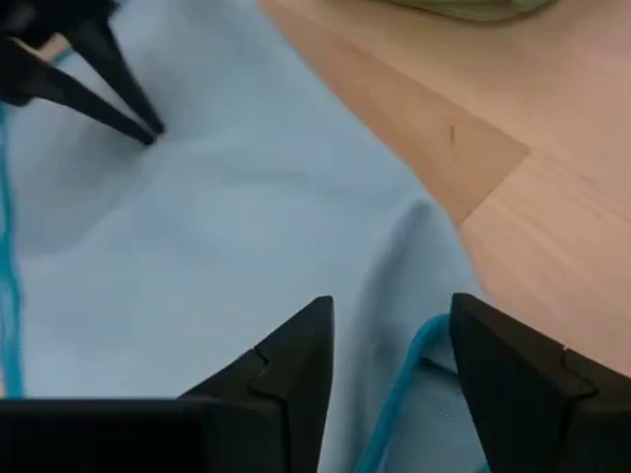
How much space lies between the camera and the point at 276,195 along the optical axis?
0.604 feet

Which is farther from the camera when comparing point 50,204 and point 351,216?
point 50,204

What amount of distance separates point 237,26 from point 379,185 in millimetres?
151

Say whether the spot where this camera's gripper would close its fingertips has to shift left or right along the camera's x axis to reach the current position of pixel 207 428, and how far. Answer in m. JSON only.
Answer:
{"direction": "left", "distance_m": 0.029}

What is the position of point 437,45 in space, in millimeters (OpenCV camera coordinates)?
(53, -83, 180)

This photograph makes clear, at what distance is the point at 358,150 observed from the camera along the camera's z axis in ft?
0.574

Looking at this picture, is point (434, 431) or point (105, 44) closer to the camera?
point (434, 431)

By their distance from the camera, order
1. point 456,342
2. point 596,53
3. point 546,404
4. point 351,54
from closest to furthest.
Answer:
point 546,404 → point 456,342 → point 596,53 → point 351,54

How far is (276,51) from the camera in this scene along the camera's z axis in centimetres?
22.4

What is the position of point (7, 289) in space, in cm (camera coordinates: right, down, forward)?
(-16.4, 2.9, 24.0)

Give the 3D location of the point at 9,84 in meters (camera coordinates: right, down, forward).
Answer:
(-0.153, -0.076, 0.225)

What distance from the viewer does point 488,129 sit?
153 mm

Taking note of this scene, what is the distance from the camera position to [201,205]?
0.201m

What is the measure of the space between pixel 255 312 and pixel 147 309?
55mm

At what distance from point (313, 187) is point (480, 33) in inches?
3.74

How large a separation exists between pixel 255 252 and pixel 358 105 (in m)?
0.077

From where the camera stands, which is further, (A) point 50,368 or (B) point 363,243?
(A) point 50,368

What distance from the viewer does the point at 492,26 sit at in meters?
0.171

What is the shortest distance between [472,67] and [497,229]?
73 mm

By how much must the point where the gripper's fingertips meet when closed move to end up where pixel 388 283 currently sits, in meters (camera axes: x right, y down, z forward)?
(0.006, -0.003, 0.036)

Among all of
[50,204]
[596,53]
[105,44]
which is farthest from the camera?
[50,204]

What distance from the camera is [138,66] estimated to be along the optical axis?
27.8 cm

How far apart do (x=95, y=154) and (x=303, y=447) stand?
24.0 cm

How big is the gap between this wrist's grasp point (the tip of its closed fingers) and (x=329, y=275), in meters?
0.051

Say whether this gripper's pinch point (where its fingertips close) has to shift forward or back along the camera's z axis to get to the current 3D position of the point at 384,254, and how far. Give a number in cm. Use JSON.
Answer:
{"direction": "forward", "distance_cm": 4.1}

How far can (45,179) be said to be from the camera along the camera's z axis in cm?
27.0

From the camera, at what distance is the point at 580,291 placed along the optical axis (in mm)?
118
